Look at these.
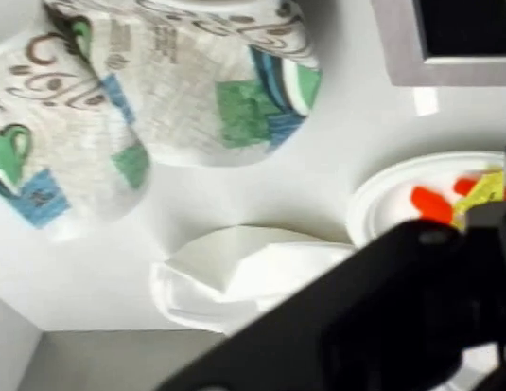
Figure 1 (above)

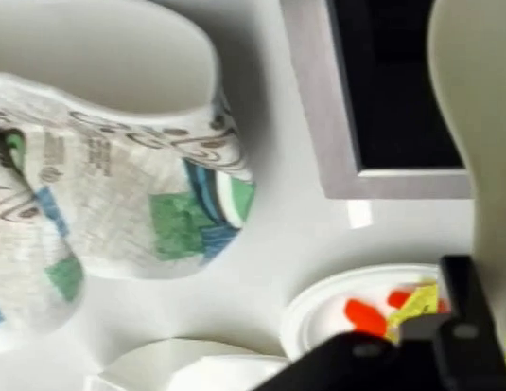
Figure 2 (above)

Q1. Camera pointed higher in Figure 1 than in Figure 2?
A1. no

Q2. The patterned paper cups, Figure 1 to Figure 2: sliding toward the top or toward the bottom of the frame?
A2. toward the bottom

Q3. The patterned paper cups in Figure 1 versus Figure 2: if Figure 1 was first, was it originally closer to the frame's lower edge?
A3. no

